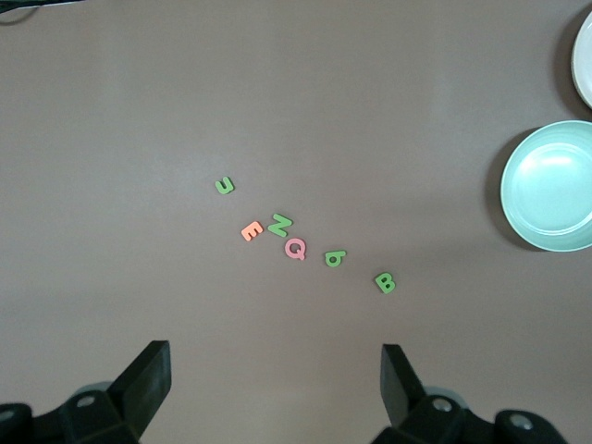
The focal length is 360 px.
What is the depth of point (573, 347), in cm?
59.0
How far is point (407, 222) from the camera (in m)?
0.576
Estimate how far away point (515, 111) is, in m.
0.553
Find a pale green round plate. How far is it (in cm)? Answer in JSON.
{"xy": [546, 191], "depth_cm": 55.7}
